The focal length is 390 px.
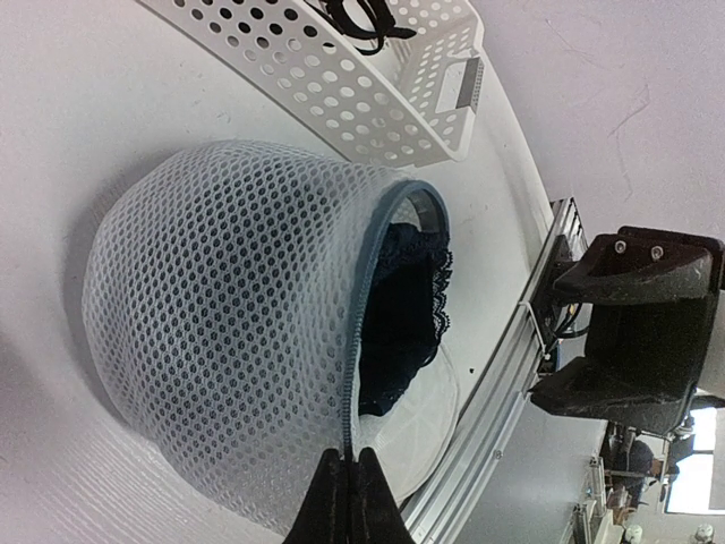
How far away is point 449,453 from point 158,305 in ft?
1.009

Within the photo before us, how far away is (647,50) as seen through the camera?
1.296ft

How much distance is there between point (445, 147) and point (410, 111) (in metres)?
0.036

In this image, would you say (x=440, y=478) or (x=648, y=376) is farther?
(x=440, y=478)

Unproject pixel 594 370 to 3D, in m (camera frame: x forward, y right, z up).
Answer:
(0.164, 0.121, -0.052)

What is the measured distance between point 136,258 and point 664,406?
22.6 centimetres

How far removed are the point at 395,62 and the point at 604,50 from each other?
370mm

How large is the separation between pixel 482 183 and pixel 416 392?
10.14 inches

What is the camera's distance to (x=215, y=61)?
0.221m

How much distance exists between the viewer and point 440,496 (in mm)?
307

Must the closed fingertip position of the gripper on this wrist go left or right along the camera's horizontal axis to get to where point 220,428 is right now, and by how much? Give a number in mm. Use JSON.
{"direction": "left", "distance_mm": 41}

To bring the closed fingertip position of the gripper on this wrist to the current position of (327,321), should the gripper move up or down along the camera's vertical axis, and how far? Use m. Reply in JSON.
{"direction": "up", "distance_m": 0.039}

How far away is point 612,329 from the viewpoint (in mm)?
170

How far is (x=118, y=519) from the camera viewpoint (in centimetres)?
14.8

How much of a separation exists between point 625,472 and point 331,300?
3.104m

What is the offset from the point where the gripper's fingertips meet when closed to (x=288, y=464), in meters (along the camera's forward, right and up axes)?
(0.009, -0.018, -0.005)

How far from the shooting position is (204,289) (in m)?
0.110

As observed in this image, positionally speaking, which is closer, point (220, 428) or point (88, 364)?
point (220, 428)

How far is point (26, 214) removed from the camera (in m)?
0.142

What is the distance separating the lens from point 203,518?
7.08 inches

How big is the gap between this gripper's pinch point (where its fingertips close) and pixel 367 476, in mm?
18

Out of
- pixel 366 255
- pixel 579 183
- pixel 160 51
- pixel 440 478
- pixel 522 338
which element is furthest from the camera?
pixel 579 183

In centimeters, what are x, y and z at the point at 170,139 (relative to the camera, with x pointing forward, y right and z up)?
(19.8, -10.5, 7.3)

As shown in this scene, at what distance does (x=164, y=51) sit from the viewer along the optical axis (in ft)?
0.646

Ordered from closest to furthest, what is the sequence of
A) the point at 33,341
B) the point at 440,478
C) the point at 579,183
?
the point at 33,341
the point at 440,478
the point at 579,183

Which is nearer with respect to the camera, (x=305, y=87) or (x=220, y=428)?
(x=220, y=428)

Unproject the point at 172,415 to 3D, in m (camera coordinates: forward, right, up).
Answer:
(0.117, -0.062, -0.051)
